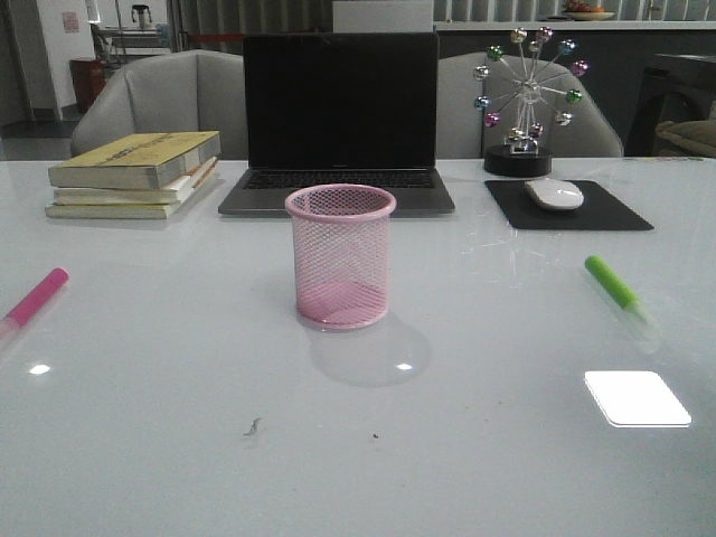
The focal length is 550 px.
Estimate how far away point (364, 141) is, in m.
0.88
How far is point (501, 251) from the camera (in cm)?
60.0
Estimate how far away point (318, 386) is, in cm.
38.8
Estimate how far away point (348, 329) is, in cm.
44.7
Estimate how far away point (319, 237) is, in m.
0.42
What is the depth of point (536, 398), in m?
0.37
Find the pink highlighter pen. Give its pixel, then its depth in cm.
(57, 278), 51.3 cm
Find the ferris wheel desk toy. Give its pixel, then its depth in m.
(517, 153), 0.877 m
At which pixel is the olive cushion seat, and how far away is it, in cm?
(698, 137), 156.1 cm
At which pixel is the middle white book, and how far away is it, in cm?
(170, 194), 69.7 cm
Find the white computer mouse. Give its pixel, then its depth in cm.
(547, 192), 70.6 cm
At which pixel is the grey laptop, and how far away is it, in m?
(347, 106), 0.864 m
